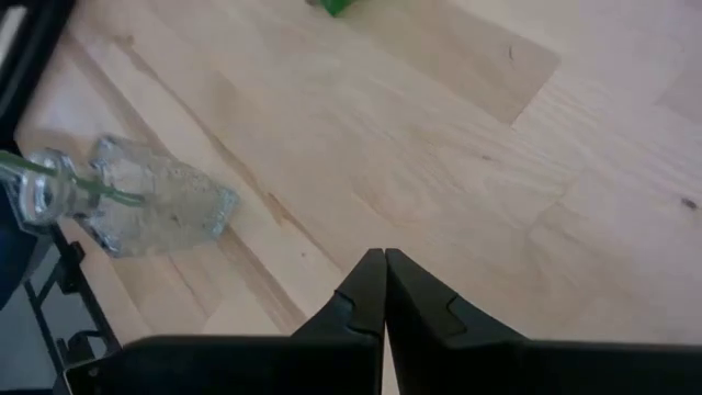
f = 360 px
In three-dimensional space, how far apart are the surface at 177,24 and the surface at 298,262, in inches? -> approx. 11.5 in
How far is the surface at 346,243 from me, looking through this camera, in inches? -> approx. 10.0 in
Which of the surface at 298,262 and the surface at 224,143 is at the greater distance from the camera? -> the surface at 224,143
In this picture, how far from the camera is the surface at 181,17, in inches? -> approx. 14.6 in
